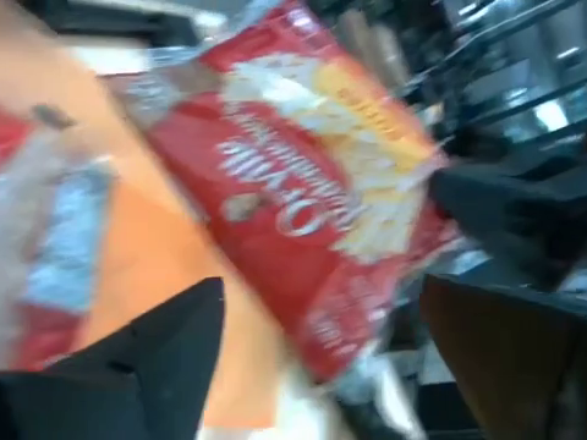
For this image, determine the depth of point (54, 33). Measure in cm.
about 29.3 cm

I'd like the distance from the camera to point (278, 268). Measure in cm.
about 17.3 cm

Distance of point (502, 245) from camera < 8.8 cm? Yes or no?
no

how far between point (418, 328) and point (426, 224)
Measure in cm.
about 26.8 cm

